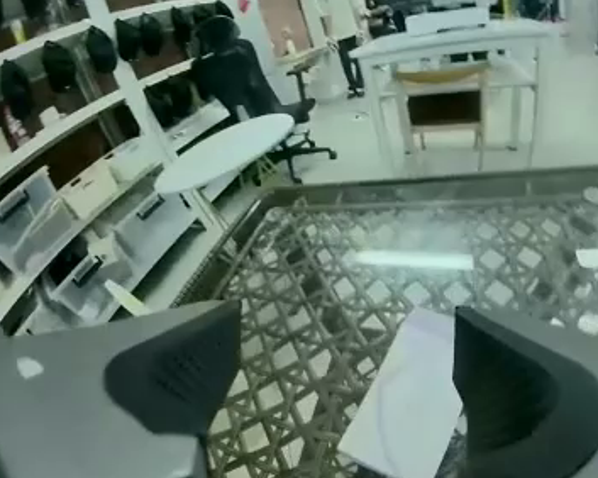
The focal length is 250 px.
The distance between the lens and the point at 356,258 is 12.1 inches.
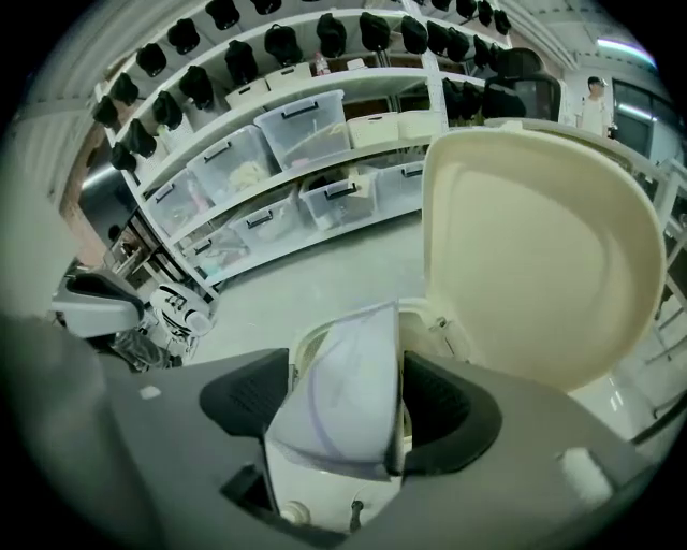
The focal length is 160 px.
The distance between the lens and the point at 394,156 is 35.5 inches.
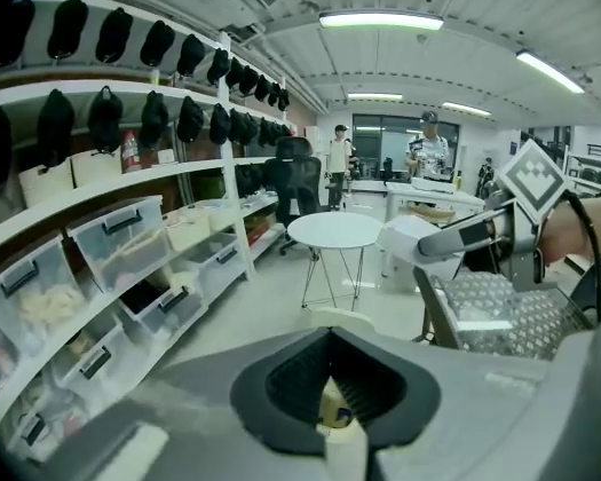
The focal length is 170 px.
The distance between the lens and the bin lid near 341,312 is 15.9 inches.
